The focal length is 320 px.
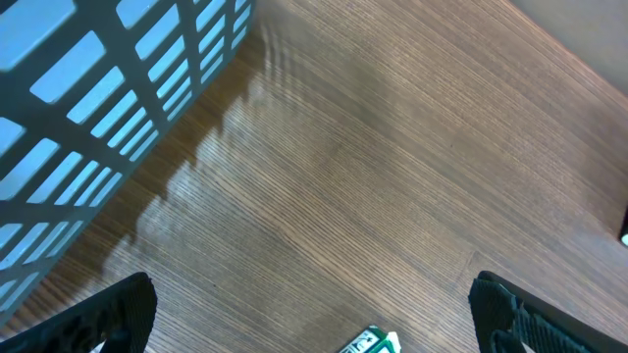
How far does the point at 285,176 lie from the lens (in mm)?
279

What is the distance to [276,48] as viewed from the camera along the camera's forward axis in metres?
0.303

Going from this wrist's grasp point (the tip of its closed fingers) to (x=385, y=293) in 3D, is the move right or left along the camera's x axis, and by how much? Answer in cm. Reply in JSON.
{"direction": "right", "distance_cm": 6.2}

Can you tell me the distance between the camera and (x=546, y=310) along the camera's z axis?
6.9cm

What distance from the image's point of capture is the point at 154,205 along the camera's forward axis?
0.253m

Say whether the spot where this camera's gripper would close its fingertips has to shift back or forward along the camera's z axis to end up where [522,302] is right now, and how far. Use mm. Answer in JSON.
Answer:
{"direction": "back", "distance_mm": 22}

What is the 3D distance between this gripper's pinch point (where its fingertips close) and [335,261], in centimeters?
18.3

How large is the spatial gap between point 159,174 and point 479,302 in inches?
9.62

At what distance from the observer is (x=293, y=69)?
302 mm

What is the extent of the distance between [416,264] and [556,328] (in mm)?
235

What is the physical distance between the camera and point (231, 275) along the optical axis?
25.4 cm

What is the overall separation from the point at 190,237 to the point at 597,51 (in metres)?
0.491

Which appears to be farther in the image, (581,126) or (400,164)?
(581,126)

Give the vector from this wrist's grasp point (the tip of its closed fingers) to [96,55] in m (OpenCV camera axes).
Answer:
(-0.078, -0.078, 0.019)

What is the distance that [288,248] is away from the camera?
0.879 ft

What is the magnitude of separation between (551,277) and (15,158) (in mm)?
414

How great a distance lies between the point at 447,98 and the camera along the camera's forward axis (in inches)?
13.05

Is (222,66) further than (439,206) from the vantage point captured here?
No

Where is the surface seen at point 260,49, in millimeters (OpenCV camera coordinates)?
(-51, -121, 299)

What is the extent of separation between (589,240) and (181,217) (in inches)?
16.04

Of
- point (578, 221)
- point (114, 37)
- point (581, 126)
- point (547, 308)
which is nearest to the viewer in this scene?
point (547, 308)

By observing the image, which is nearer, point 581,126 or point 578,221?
point 578,221

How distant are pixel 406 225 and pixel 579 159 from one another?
229 mm

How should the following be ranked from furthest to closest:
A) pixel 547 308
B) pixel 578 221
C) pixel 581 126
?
1. pixel 581 126
2. pixel 578 221
3. pixel 547 308

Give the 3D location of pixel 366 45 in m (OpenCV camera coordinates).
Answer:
(0.053, -0.134, 0.324)

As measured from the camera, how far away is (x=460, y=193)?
0.312m

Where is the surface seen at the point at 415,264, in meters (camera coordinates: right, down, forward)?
(0.091, 0.079, 0.288)
